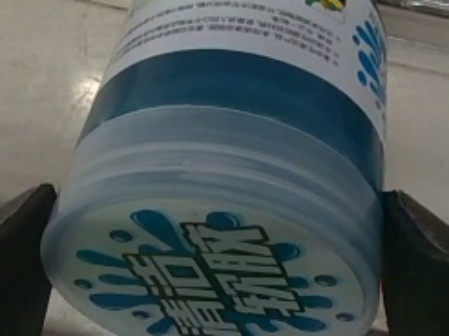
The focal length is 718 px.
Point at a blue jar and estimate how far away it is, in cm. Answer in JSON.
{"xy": [240, 139], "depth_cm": 11.8}
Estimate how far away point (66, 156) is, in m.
0.226
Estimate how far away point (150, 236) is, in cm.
12.2
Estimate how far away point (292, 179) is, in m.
0.117
